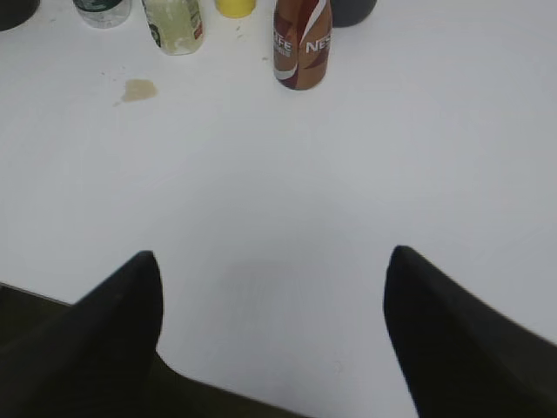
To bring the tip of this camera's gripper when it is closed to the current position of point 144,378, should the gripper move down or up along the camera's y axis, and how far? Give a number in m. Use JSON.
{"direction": "down", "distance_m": 0.020}

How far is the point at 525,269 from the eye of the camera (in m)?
0.347

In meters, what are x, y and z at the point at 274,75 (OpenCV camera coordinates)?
(-0.006, -0.125, 0.454)

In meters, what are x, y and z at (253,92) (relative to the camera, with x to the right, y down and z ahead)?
(-0.028, -0.105, 0.446)

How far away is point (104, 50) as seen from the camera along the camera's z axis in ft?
1.568

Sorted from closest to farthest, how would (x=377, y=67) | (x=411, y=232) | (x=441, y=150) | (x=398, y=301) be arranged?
(x=398, y=301), (x=411, y=232), (x=441, y=150), (x=377, y=67)

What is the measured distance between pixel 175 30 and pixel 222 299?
0.916 feet

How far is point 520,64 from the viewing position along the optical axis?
462 millimetres

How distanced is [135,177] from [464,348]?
360 millimetres

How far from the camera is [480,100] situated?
437 mm

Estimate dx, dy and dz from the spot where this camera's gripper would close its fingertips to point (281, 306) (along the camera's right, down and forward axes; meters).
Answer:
(0.002, 0.063, 0.212)

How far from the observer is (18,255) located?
356 mm

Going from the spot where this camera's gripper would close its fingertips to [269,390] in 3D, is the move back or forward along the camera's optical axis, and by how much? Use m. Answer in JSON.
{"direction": "forward", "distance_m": 0.183}

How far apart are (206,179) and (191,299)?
0.110 meters

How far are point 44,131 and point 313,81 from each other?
0.270 m

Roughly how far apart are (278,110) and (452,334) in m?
0.370

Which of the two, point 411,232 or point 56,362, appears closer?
point 56,362

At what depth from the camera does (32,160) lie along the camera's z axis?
40.3 centimetres

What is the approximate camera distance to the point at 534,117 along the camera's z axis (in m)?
0.425

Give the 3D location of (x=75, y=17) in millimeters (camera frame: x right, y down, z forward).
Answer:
(-240, -206, 505)

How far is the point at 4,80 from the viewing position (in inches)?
17.90

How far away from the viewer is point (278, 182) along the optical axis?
15.34 inches

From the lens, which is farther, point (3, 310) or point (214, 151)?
point (214, 151)

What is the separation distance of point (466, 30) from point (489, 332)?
0.494 m

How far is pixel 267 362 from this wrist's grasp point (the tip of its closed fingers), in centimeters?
21.5

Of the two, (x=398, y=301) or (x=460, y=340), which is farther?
(x=398, y=301)

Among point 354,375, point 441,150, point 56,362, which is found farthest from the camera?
point 441,150
